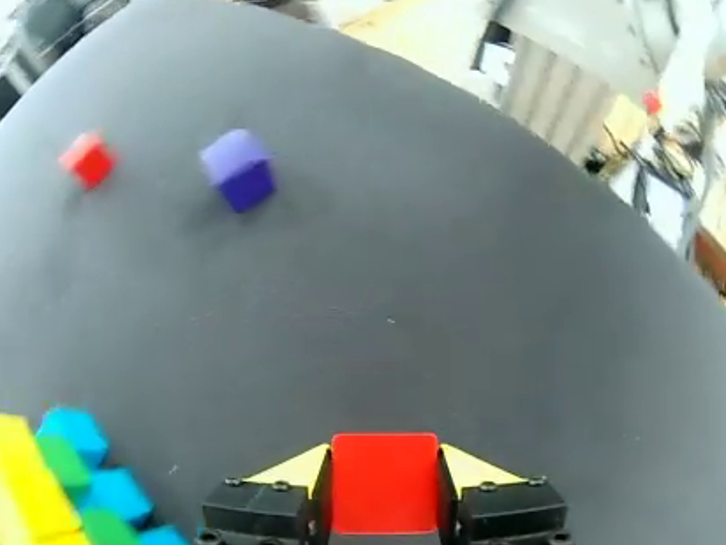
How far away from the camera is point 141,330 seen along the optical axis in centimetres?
18.5

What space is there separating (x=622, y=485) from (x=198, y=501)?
22.1 cm

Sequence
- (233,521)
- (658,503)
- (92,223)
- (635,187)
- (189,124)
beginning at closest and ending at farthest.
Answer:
1. (233,521)
2. (658,503)
3. (92,223)
4. (189,124)
5. (635,187)

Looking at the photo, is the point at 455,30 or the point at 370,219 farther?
the point at 455,30

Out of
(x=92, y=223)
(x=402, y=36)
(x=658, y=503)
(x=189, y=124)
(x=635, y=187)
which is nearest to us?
(x=658, y=503)

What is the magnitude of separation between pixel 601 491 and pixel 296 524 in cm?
16.0

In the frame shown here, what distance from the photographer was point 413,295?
7.13 inches

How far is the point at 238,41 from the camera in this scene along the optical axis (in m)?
0.289

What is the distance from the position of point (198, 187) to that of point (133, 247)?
58mm

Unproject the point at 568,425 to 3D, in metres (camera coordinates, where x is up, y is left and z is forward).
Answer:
(-0.073, -0.100, 0.150)

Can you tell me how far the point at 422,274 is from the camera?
18.5 cm

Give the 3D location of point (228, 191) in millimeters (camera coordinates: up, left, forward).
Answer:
(45, 73, 189)

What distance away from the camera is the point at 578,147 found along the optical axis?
0.474 m

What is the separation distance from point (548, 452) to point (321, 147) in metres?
0.214

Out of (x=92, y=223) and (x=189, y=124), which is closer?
(x=92, y=223)

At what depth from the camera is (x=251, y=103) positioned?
0.247 meters

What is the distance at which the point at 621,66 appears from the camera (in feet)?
0.997

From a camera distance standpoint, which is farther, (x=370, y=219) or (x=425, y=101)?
(x=425, y=101)

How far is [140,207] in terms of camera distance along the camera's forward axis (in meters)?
0.219

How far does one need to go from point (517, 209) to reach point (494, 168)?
3.0 cm

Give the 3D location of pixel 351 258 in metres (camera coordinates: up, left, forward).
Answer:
(0.007, 0.006, 0.191)

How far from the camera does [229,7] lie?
33.0cm

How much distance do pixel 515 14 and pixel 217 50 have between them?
0.352m
